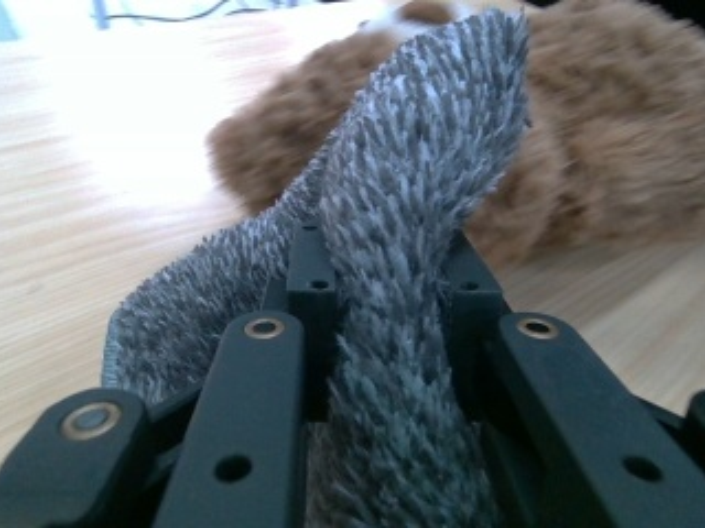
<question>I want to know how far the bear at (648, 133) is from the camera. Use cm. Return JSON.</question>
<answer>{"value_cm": 20.2}</answer>
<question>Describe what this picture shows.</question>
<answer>A black gripper is holding a fuzzy grey cloth above a light wooden surface, with a brown plush toy lying behind it.</answer>
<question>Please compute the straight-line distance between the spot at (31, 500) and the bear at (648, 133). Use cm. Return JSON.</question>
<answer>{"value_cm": 23.4}</answer>
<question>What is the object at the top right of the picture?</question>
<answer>It is a fluffy brown plush toy.</answer>
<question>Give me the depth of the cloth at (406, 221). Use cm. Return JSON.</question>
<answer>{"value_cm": 8.6}</answer>
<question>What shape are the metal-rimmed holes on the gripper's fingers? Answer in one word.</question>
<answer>Round</answer>
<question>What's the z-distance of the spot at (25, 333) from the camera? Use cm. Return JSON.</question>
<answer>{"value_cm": 20.3}</answer>
